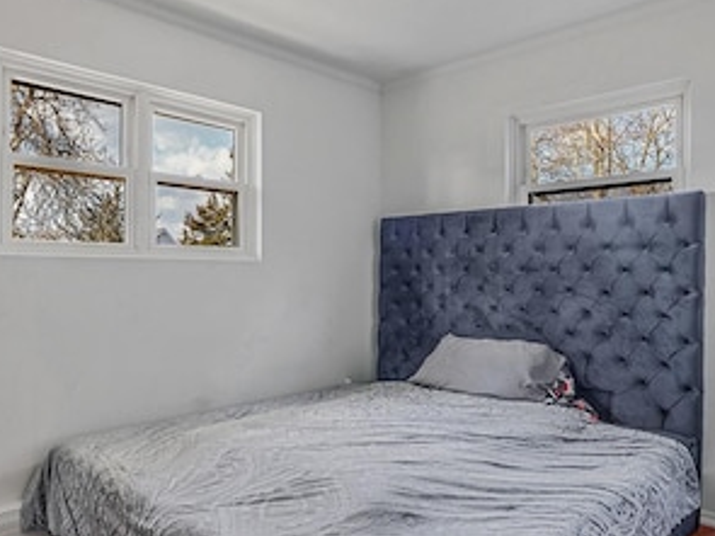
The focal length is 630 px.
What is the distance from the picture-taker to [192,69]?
3.04m

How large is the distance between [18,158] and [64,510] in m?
1.42

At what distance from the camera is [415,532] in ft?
5.58

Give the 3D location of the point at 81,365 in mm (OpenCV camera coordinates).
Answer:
(-1197, 419, 2519)

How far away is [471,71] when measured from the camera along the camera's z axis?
3.88 meters

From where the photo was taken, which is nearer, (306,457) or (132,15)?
(306,457)

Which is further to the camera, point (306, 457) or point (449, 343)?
point (449, 343)

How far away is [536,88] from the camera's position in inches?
143

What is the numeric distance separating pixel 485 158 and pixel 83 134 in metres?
2.25

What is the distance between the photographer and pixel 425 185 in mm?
4038

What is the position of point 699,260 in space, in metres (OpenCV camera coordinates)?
(1.44, -0.03, 3.08)

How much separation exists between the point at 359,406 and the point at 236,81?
1.80 metres

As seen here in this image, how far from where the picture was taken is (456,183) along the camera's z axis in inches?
154

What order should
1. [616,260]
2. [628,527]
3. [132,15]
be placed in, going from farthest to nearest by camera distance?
[616,260]
[132,15]
[628,527]

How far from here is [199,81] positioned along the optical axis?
3.08 m

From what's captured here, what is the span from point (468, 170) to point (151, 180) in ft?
6.19

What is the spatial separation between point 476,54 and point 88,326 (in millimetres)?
2674

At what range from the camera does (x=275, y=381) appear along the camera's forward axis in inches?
136

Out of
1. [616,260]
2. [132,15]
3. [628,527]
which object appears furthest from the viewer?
[616,260]

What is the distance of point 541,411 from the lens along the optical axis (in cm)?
304

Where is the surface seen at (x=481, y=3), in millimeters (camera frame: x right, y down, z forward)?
(547, -1251, 3128)

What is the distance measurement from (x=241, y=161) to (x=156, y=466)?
184 cm

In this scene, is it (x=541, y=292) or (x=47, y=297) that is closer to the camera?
(x=47, y=297)
